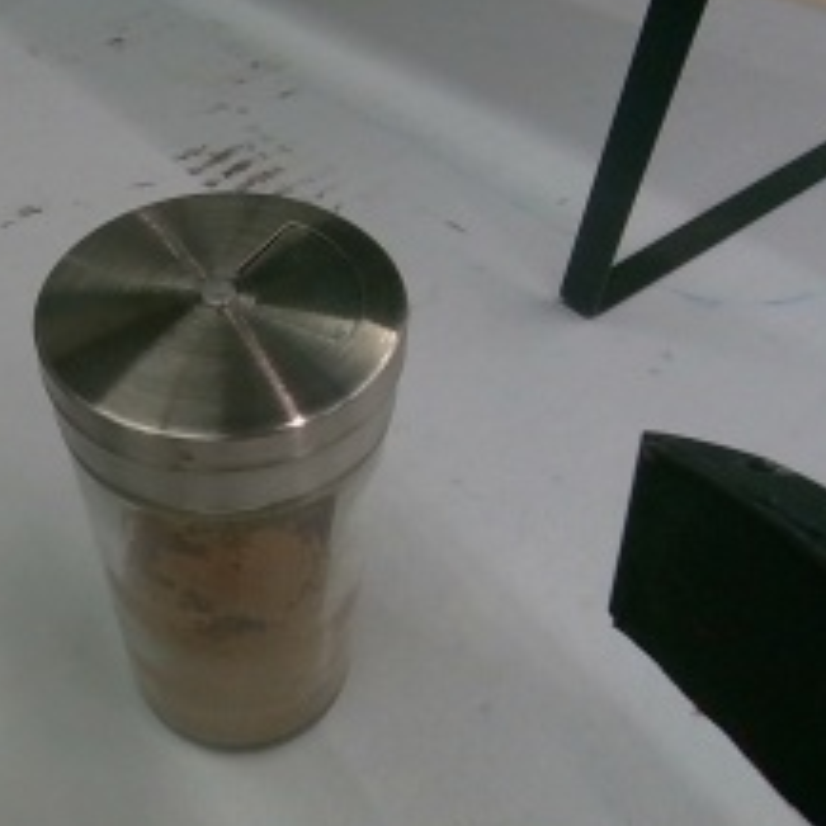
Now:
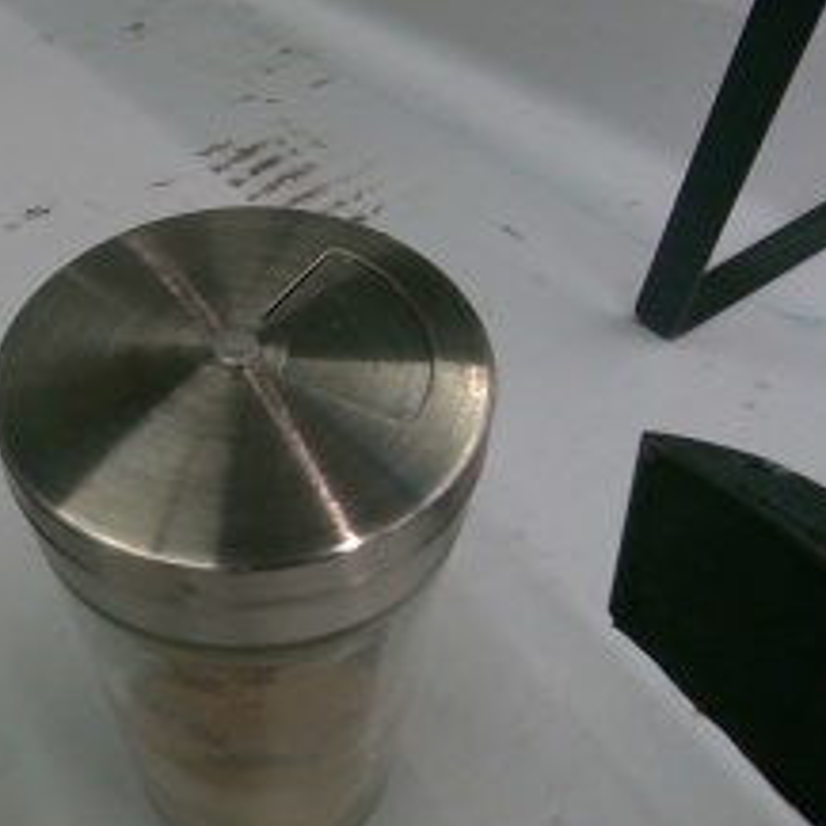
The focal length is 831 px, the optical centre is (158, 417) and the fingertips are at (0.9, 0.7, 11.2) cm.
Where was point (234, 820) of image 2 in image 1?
[218, 692]
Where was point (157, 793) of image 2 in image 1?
[151, 681]
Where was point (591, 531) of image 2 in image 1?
[519, 478]
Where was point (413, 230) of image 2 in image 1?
[369, 224]
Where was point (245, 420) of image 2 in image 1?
[224, 342]
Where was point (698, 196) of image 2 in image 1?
[608, 186]
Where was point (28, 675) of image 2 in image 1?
[35, 611]
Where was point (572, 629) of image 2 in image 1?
[500, 559]
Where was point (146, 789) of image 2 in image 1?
[140, 684]
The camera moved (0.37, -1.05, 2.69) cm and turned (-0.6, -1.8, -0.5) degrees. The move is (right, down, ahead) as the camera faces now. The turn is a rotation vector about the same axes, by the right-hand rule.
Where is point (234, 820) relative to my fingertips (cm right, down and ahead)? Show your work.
Same point in image 1: (218, 692)
Lens distortion: small
Corrected for the turn = (218, 692) rotated by (0.6, 1.8, 0.5) degrees = (242, 684)
Parallax in y = 684 - 820 = -136 px
Pixels from centre = 684 - 417 = 267 px
Depth = (focal length * move down - pixels from centre * move ahead) / parallax = (831 * (-1.05) - 267 * 2.69) / (-136) = (-872.55 - 718.23) / (-136) = -1590.78 / (-136) = 11.7 cm
Right of the camera = (x - centre x) * depth / focal length = (234 - 158) * 11.7 / 831 = 1.1 cm
Down from the camera = (y - centre y) * depth / focal length = (820 - 417) * 11.7 / 831 = 5.7 cm
Offset = (right, down, depth) - fingertips = (1.1, 5.7, 11.7) - (0.9, 0.7, 11.2) = (0.2, 5.0, 0.5) cm
Between the fingers? no
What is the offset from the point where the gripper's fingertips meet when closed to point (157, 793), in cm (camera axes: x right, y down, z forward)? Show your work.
Same point in image 1: (151, 681)
Lens distortion: small
Corrected for the turn = (151, 681) rotated by (0.6, 1.8, 0.5) degrees = (175, 672)
Parallax in y = 672 - 793 = -121 px
Pixels from centre = 672 - 417 = 255 px
Depth = (focal length * move down - pixels from centre * move ahead) / parallax = (831 * (-1.05) - 255 * 2.69) / (-121) = (-872.55 - 685.95) / (-121) = -1558.5 / (-121) = 12.9 cm
Right of the camera = (x - centre x) * depth / focal length = (157 - 158) * 12.9 / 831 = 0.0 cm
Down from the camera = (y - centre y) * depth / focal length = (793 - 417) * 12.9 / 831 = 5.8 cm
Offset = (right, down, depth) - fingertips = (0.0, 5.8, 12.9) - (0.9, 0.7, 11.2) = (-0.9, 5.1, 1.7) cm
Between the fingers? no
